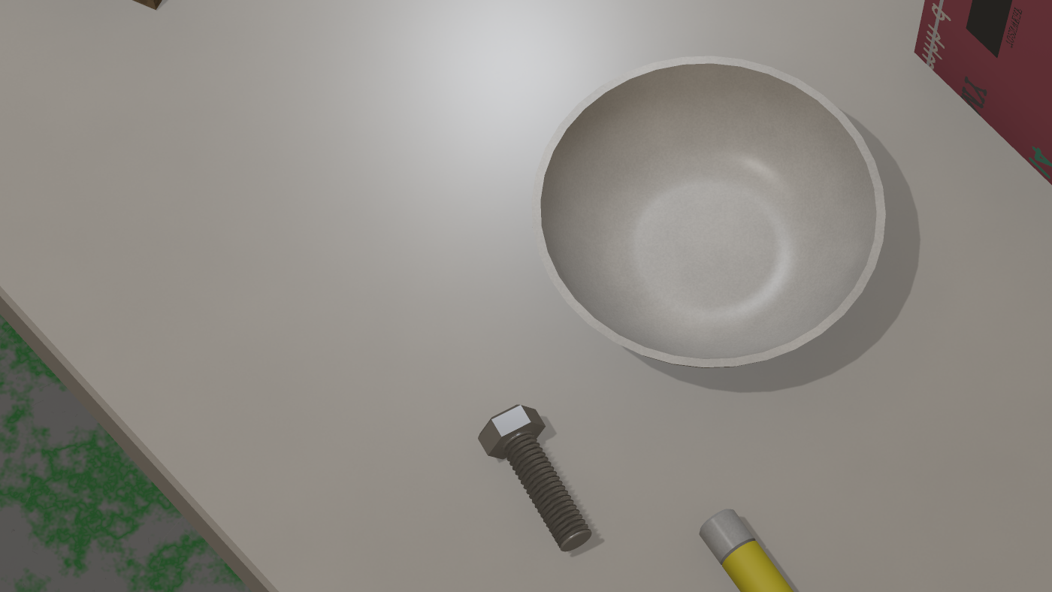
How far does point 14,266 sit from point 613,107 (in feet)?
0.695

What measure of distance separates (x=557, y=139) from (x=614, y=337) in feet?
0.250

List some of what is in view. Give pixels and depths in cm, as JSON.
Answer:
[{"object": "bowl", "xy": [708, 211], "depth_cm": 95.7}]

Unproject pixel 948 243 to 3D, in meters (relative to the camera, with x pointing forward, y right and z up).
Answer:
(0.955, 0.144, 0.018)

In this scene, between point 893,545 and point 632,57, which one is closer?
point 893,545

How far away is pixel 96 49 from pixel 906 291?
0.979ft

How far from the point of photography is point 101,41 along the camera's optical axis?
99.6cm

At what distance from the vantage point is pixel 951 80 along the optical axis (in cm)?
97.7

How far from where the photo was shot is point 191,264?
956 millimetres

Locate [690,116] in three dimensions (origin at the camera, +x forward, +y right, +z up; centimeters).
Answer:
(96.2, 5.6, 6.2)

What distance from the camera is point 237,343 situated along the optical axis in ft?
3.091

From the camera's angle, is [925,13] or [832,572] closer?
[832,572]

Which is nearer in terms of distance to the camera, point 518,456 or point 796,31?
point 518,456

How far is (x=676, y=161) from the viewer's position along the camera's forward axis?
0.965m

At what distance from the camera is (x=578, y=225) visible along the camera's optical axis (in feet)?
3.105

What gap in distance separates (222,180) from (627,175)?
14.0 centimetres

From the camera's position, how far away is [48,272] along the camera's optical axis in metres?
0.955

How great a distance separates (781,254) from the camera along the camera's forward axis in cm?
94.9
